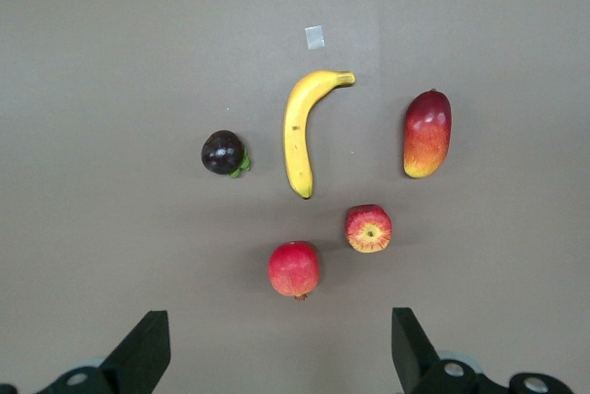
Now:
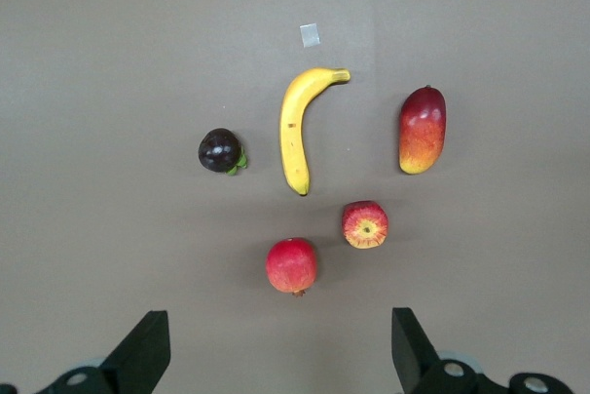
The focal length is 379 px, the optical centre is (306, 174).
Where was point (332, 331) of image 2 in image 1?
[334, 335]
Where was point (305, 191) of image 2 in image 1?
[308, 194]
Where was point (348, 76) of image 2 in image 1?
[352, 79]
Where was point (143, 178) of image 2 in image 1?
[145, 180]
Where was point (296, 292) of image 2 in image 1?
[298, 295]
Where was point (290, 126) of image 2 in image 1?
[294, 128]
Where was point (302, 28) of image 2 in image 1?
[307, 30]
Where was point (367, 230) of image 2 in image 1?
[371, 234]
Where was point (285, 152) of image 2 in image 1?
[289, 155]
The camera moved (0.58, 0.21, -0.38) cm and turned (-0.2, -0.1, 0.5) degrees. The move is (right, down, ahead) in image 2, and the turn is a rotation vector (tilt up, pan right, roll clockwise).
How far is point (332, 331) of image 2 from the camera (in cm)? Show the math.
In image 1: (334, 335)
Lens distortion: small
Without the rotation = (334, 335) rotated by (0.2, 0.1, -0.5) degrees = (336, 333)
Disparity in x = 336 - 332 = 4 px, too small to triangulate
Depth ≈ 62.1 cm
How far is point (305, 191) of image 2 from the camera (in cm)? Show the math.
In image 1: (308, 194)
Lens distortion: small
Without the rotation = (308, 194) rotated by (0.2, 0.1, -0.5) degrees = (309, 193)
Disparity in x = 309 - 305 = 4 px, too small to triangulate
Depth ≈ 55.6 cm
